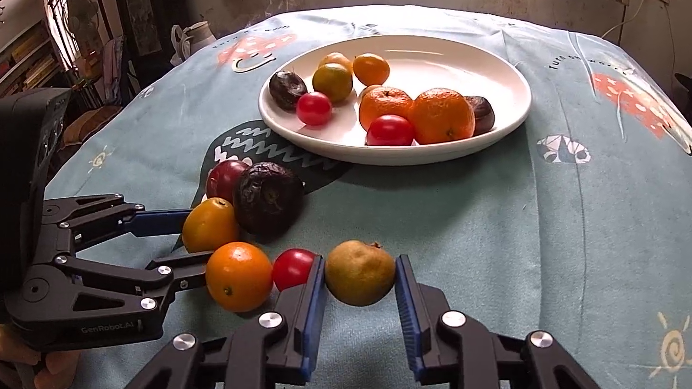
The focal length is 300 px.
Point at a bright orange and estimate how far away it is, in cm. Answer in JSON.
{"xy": [381, 101], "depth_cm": 20.5}
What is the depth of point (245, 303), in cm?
12.8
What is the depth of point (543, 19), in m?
0.773
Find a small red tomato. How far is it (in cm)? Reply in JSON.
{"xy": [386, 129], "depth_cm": 18.3}
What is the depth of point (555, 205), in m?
0.159
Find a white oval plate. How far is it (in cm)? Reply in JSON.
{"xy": [421, 62], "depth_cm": 32.3}
